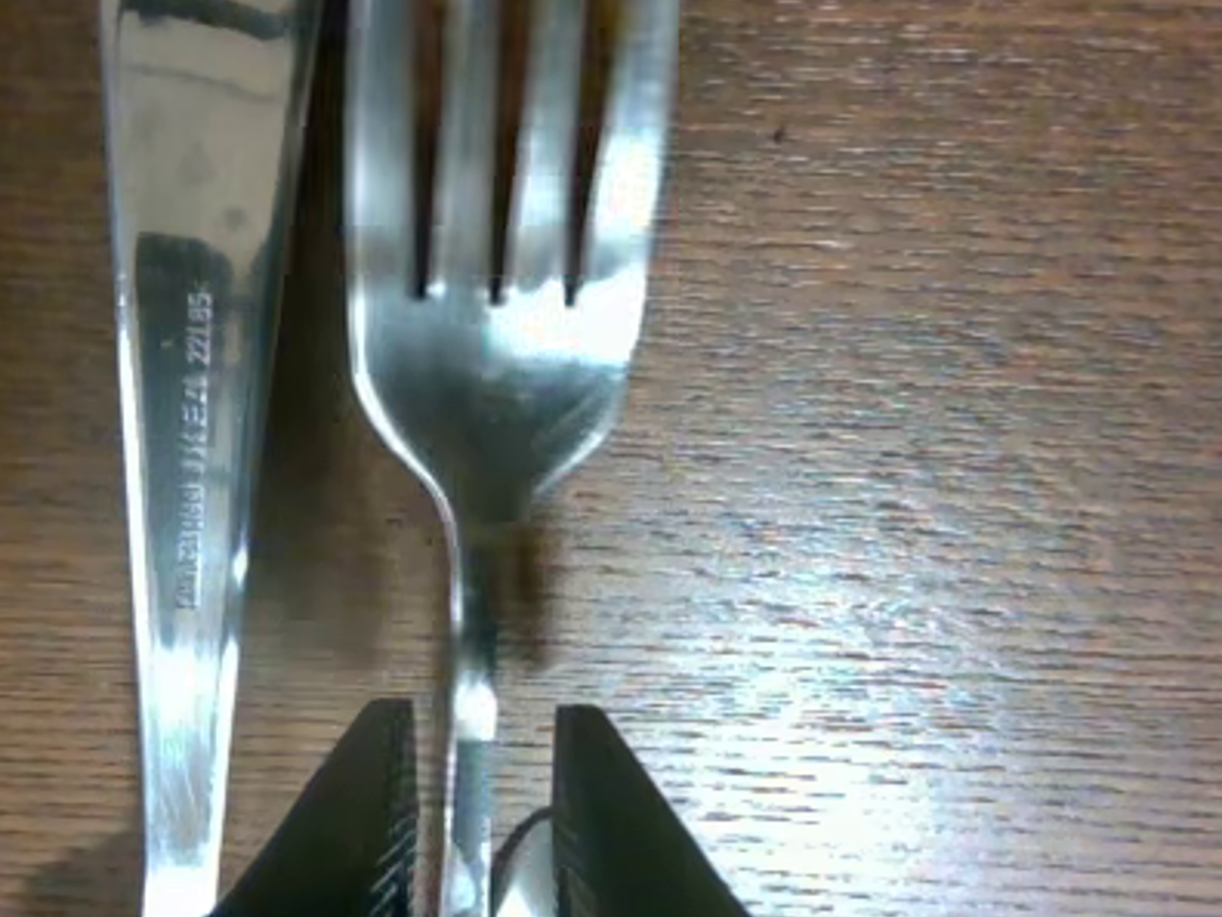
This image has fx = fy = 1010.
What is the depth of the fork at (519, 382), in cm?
9.0
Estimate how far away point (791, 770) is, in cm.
11.0
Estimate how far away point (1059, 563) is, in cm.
10.0
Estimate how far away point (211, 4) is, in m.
0.08
